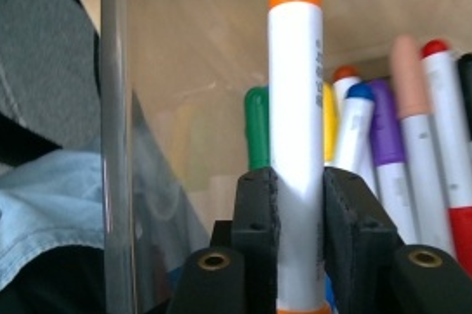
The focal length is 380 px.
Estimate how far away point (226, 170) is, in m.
0.242
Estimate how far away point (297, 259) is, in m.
0.102
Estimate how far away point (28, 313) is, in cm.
24.9
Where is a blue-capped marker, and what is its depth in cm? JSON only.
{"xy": [358, 111], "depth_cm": 19.6}
